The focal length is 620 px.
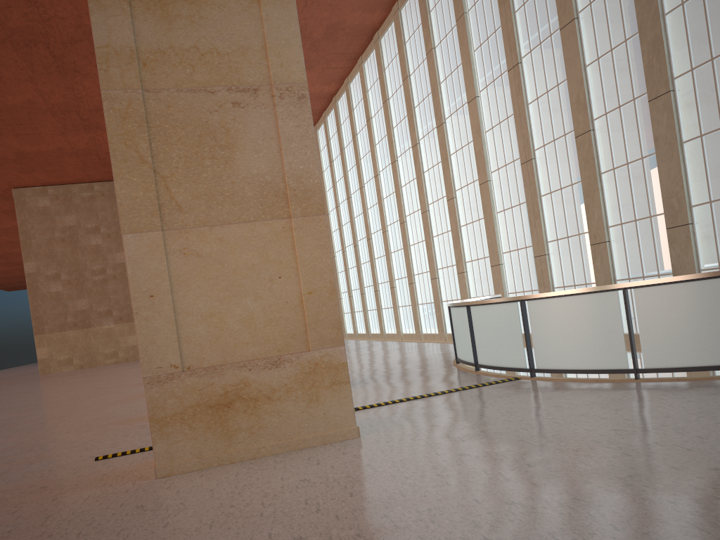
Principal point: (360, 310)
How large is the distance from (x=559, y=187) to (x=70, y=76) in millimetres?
28598

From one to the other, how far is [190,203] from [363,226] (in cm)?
3409

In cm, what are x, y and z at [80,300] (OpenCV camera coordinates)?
(-2625, -96, 5843)

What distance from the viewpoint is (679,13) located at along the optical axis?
15.8 metres

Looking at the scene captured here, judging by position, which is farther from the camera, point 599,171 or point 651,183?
point 599,171

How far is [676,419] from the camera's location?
26.3 ft

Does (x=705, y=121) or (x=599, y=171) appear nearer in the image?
(x=705, y=121)

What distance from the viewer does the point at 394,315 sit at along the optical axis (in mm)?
39096

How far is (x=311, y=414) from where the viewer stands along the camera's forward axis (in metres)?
9.54

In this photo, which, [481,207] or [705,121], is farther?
[481,207]

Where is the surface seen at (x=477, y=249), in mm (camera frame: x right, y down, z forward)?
(5247, -2710, 27722)

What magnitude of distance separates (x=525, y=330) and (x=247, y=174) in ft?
22.5

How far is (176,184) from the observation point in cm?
913

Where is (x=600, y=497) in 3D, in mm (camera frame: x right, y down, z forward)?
(2170, 1687, 5622)

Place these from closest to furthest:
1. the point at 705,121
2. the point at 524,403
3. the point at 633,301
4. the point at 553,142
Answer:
the point at 524,403, the point at 705,121, the point at 633,301, the point at 553,142

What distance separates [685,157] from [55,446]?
16684 mm

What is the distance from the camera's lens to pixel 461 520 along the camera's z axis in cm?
554

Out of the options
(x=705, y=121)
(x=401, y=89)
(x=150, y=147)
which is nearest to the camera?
(x=150, y=147)

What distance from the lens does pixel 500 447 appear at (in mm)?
7875

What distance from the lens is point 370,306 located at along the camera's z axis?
43961mm

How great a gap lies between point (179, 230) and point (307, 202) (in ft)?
6.47

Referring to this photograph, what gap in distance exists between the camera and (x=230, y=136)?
30.8 feet

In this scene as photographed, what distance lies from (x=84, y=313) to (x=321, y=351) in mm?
55038
